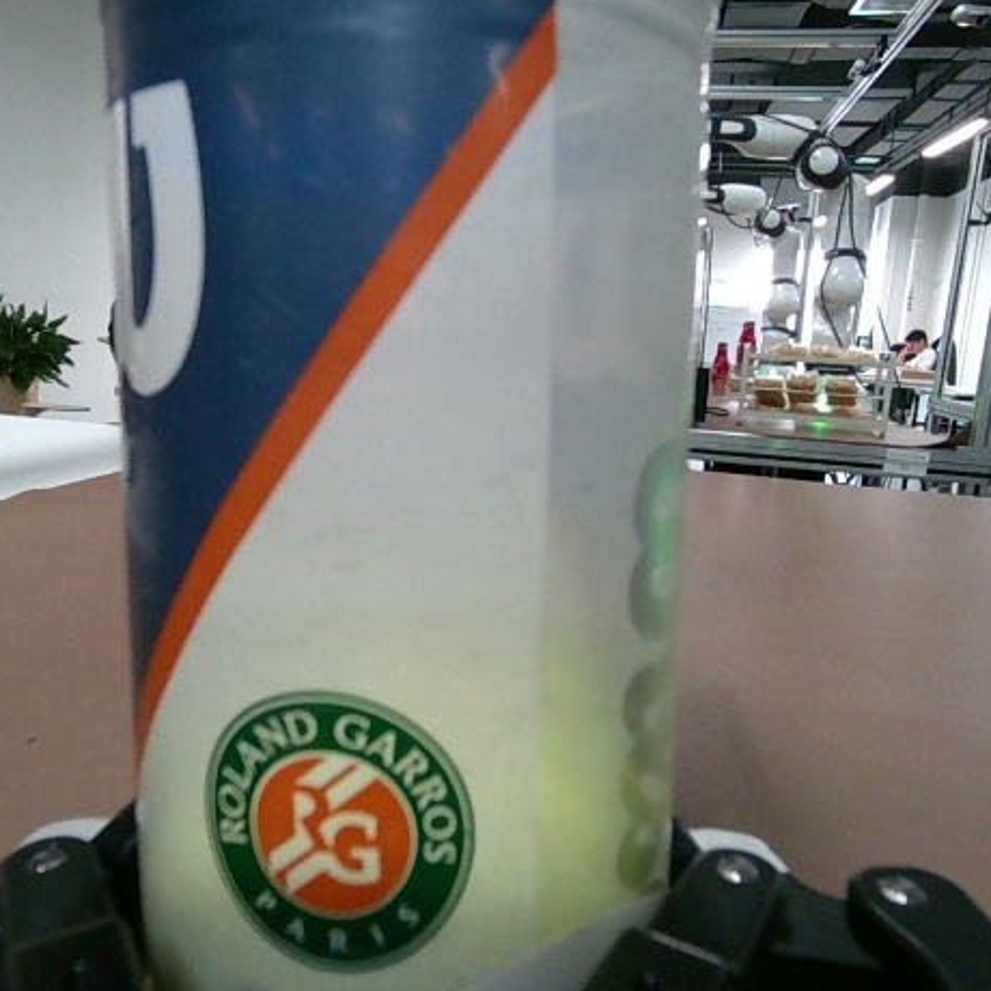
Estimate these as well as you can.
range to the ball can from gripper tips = 4.1 in
